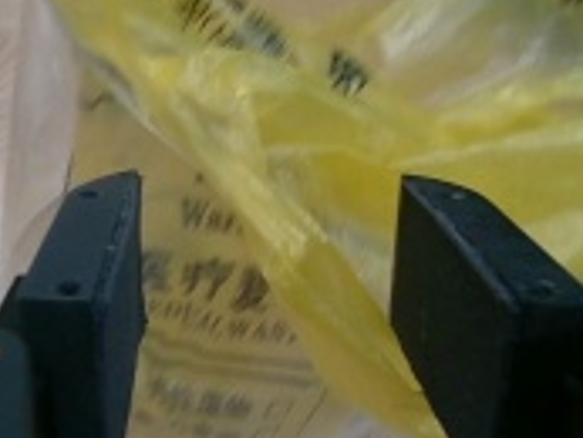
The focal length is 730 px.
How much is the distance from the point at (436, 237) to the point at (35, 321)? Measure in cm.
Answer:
4.9cm
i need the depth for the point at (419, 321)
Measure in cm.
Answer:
9.9cm
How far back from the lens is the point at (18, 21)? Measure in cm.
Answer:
34.6cm
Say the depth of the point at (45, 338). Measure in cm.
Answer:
7.2cm
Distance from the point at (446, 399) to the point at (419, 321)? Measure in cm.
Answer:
1.1cm
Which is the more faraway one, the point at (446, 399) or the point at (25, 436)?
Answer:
the point at (446, 399)
